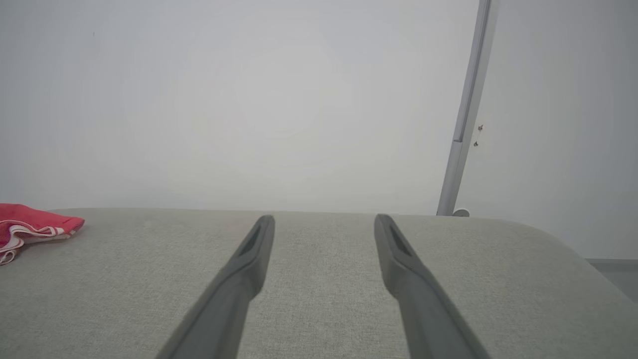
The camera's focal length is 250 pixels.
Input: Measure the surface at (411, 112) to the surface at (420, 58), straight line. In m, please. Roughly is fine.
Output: 0.11
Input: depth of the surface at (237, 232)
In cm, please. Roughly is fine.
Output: 41
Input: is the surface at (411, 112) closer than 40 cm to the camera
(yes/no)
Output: no
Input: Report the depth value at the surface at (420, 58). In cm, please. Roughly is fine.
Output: 52
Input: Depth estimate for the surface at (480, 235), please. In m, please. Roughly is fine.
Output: 0.40
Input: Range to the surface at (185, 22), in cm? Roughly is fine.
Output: 52
